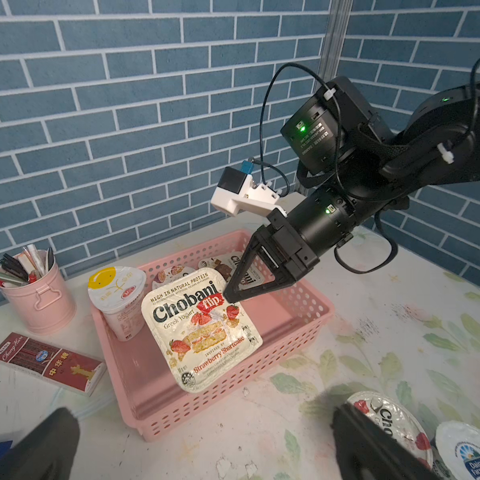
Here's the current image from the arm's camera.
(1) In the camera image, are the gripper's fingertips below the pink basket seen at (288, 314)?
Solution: Yes.
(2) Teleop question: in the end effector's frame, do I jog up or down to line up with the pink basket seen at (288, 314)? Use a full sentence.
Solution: In the end effector's frame, the vertical direction toward the pink basket seen at (288, 314) is down.
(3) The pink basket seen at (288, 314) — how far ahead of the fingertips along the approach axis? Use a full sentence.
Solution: Along the tool axis, the pink basket seen at (288, 314) sits beyond the tool tip by 34.0 centimetres.
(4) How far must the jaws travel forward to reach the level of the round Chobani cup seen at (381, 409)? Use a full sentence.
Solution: Moving straight along its axis, the tool tip reaches the level of the round Chobani cup seen at (381, 409) after 16.0 centimetres.
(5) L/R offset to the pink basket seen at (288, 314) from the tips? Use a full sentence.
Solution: The left/right displacement of the pink basket seen at (288, 314) relative to the tool tip is 15.9 centimetres to the right.
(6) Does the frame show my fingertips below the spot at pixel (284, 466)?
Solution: No.
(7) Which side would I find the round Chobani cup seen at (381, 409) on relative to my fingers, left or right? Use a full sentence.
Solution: Compared with the jaws, the round Chobani cup seen at (381, 409) is off to the right.
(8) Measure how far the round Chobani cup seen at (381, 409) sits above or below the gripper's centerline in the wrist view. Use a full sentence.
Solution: In tool coordinates, the vertical delta from the gripper's pointing axis to the round Chobani cup seen at (381, 409) is 22.7 centimetres down.
